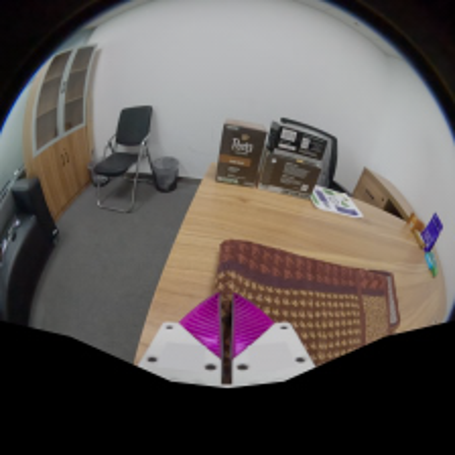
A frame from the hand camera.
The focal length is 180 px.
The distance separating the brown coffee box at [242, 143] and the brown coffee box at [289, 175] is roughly 13.5cm.
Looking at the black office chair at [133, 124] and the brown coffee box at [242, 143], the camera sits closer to the brown coffee box.
